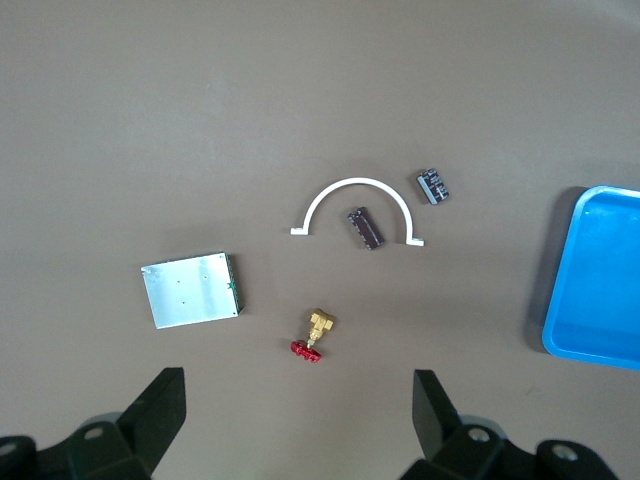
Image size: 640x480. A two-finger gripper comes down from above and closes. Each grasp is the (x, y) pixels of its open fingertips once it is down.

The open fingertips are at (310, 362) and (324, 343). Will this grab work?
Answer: Yes

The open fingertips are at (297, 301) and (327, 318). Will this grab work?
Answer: No

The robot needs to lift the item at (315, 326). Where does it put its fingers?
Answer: [[302, 326], [324, 339]]

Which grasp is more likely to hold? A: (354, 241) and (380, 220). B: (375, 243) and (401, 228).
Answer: A

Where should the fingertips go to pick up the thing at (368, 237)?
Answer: [[352, 235], [378, 219]]

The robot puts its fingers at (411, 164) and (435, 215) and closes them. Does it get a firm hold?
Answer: Yes

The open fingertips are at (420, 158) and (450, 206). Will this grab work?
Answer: Yes

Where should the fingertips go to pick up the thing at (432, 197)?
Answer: [[415, 195], [444, 178]]

